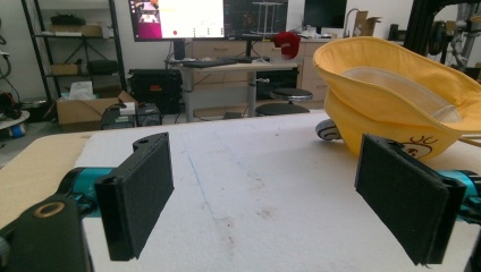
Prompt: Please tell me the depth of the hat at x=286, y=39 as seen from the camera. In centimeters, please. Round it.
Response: 171 cm

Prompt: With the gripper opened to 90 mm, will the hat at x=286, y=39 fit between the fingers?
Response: no

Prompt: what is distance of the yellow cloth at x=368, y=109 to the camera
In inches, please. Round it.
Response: 10 in

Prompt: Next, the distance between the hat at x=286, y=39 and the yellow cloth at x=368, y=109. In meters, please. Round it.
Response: 1.61 m

